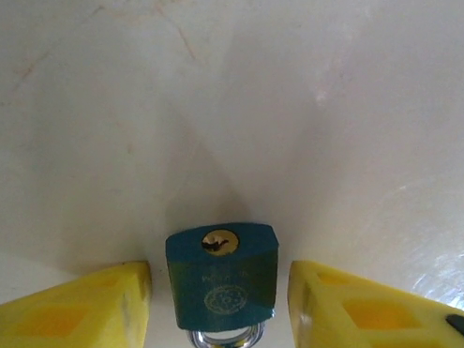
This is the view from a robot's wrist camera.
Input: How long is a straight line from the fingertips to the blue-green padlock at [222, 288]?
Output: 14 mm
